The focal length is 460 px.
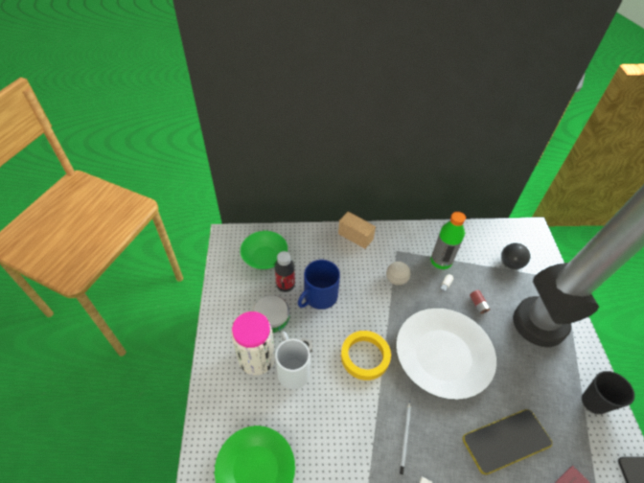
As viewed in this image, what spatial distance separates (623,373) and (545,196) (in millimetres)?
758

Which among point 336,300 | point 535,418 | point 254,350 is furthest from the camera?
point 336,300

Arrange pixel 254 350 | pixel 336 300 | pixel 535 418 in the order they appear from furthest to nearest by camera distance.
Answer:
pixel 336 300 → pixel 535 418 → pixel 254 350

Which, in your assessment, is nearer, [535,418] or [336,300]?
[535,418]

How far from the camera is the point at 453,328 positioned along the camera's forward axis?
1061mm

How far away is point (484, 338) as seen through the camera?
1.03m

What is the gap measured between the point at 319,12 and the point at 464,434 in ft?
2.95

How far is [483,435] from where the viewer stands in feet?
3.01

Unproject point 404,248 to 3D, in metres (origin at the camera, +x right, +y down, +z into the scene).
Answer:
(0.212, 0.019, 1.208)

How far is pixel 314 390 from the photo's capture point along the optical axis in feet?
3.18

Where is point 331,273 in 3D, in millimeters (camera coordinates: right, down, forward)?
(20, 76, 1097)

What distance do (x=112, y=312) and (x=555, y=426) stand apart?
1.59 metres

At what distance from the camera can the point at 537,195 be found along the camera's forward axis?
2307 mm

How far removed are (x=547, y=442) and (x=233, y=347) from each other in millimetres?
655

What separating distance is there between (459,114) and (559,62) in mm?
234

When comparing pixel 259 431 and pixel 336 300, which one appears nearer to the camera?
pixel 259 431

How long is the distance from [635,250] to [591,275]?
0.09 metres

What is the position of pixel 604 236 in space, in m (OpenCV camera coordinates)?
(0.487, -0.009, 0.836)

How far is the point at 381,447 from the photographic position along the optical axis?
90.4 cm

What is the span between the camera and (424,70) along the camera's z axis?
1085 millimetres

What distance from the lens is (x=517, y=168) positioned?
134.7 centimetres

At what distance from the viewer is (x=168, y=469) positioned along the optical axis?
4.868 ft
